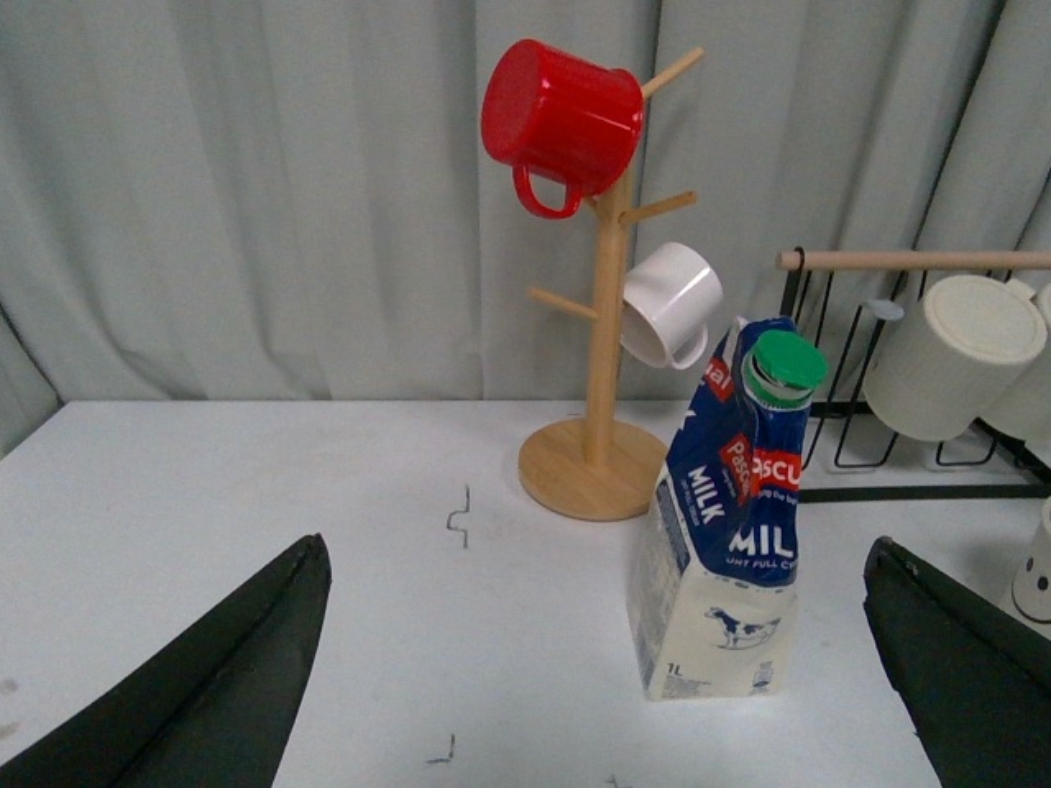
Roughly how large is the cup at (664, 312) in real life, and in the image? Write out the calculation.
True size ≈ 9.1 cm
Opposite edges: (647, 363), (687, 248)
Size in the image = sqrt((687 - 647)^2 + (363 - 248)^2) = 122 px
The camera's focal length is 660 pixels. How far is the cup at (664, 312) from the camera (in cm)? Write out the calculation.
Depth = focal length * true size / size in the image = 660 * 9.1 / 122 = 49.2 cm
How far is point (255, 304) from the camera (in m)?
0.559
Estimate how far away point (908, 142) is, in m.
0.486
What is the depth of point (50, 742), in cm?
6.1
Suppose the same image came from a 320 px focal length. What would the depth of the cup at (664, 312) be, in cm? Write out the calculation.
Depth = focal length * true size / size in the image = 320 * 9.1 / 122 = 23.9 cm
